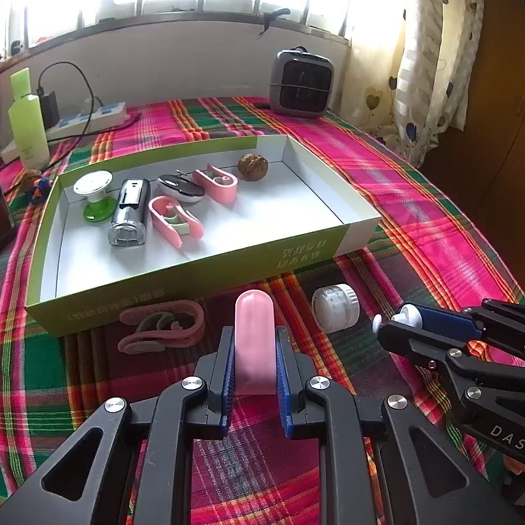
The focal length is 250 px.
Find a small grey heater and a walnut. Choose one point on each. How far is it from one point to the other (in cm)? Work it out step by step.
Small grey heater: pixel (301, 84), depth ≈ 36.0 cm
Walnut: pixel (252, 166), depth ≈ 22.1 cm
Gap in the image plane ≈ 25.0 cm
Depth gap = 36.0 - 22.1 = 13.9 cm
Total distance = √(gap in the image plane² + depth gap²) = √(25.0² + 13.9²) = 28.6 cm
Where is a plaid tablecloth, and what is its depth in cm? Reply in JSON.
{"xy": [397, 187], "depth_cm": 28.7}
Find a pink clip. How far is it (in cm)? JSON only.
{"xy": [161, 326], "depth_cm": 12.6}
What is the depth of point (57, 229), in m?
0.158
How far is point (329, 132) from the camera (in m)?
0.385
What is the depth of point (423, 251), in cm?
20.9
